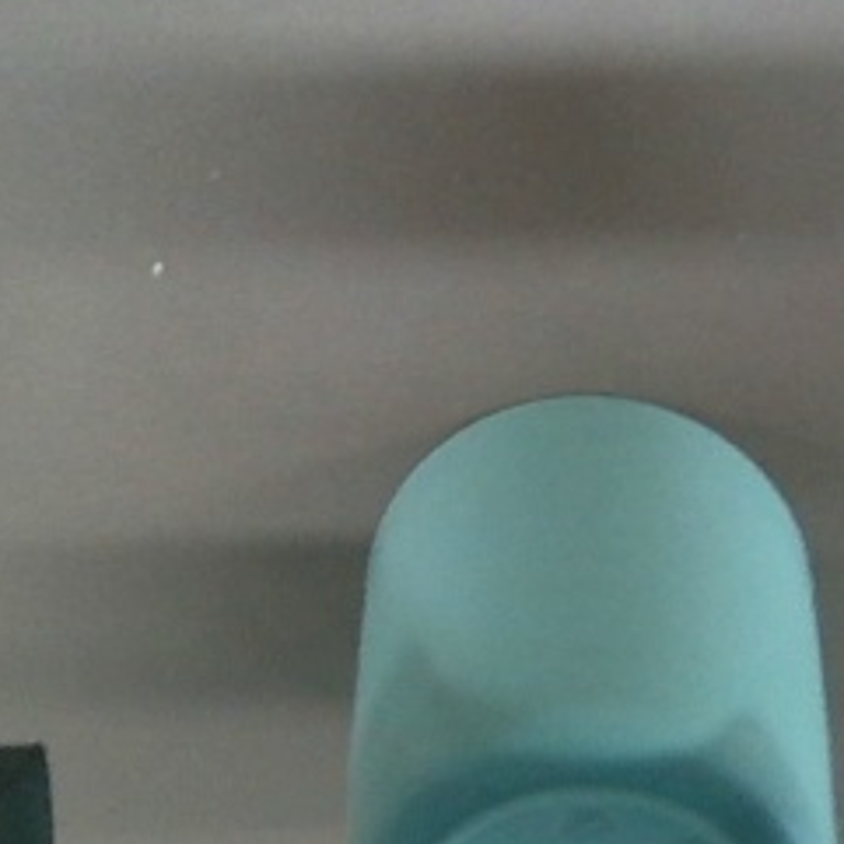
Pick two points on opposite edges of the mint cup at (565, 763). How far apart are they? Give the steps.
Physical span ≈ 5.7 cm
Edges: (351, 763), (828, 763)
Span in the image = 828 - 351 = 477 px
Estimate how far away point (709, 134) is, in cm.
20.8
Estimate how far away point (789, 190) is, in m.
0.210
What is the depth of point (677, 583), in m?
0.177
